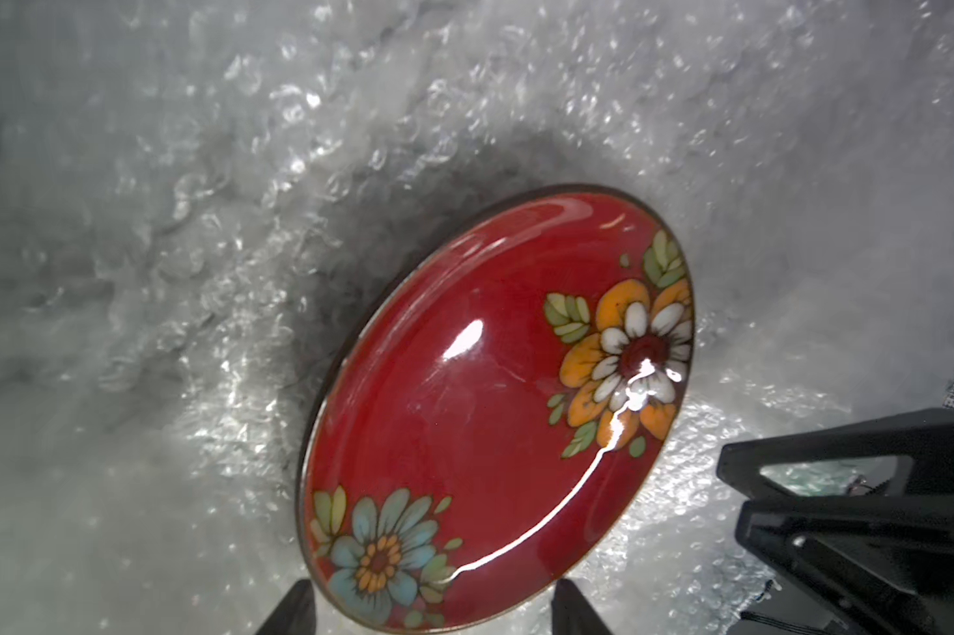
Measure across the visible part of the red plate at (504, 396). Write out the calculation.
Physical span ≈ 14.7 cm
Edge pixels: (341, 609), (655, 215)
Apparent span = sqrt((655 - 341)^2 + (609 - 215)^2) = 504 px
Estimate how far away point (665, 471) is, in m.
0.249
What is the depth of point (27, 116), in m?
0.079
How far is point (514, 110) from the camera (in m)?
0.122
